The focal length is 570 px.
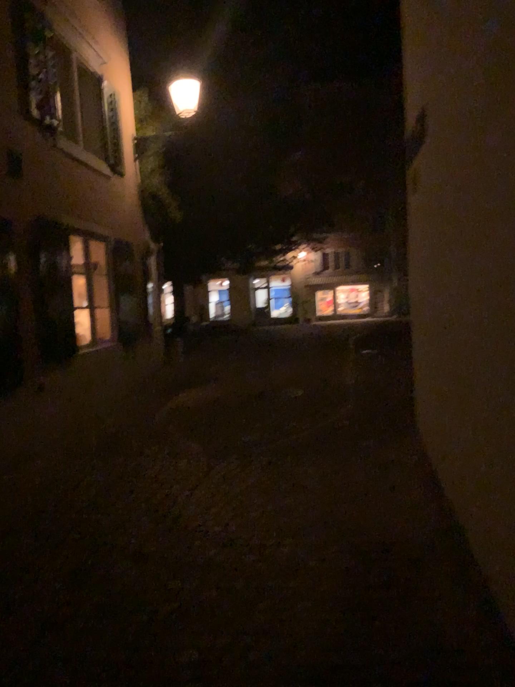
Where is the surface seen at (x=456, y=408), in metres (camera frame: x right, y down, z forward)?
(1.13, 0.41, 3.26)

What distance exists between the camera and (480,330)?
248cm

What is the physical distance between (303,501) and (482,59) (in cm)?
281

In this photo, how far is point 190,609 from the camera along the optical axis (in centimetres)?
274

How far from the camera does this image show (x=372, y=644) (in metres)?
2.37

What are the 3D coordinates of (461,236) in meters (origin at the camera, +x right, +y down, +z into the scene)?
(1.03, -0.50, 2.88)

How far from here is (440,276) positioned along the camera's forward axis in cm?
357

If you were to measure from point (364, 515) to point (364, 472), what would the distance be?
0.80m

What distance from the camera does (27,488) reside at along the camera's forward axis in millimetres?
4438

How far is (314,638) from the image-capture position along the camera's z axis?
96.1 inches

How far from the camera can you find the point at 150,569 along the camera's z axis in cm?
315

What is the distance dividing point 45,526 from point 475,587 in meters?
2.64

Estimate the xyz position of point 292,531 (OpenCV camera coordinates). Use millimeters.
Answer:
(217, 1176, 3457)

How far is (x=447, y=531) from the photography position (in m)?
3.25

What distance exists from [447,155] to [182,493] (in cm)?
290

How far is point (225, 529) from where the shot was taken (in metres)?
3.59

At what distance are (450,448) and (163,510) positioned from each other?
1946mm
